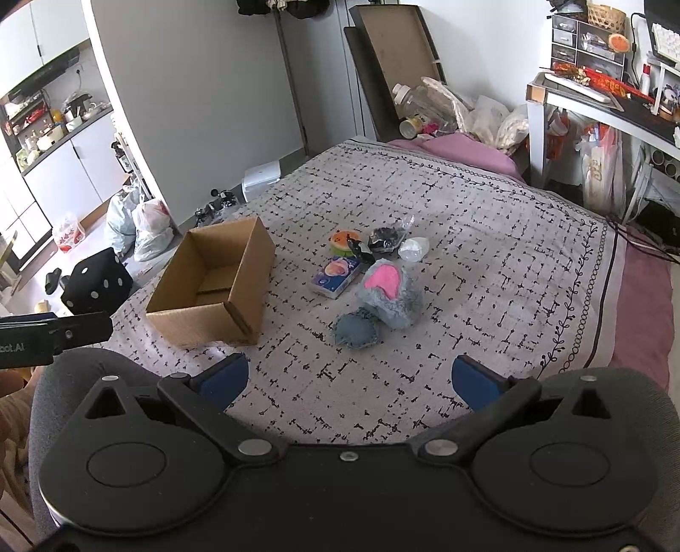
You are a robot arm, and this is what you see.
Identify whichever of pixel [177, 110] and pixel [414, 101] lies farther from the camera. pixel [177, 110]
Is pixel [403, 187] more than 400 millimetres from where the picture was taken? Yep
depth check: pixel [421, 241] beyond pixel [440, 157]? Nope
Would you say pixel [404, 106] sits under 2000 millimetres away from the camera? Yep
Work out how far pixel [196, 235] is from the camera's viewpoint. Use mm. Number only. 527
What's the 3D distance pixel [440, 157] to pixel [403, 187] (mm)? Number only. 203
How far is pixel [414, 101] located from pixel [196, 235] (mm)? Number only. 707
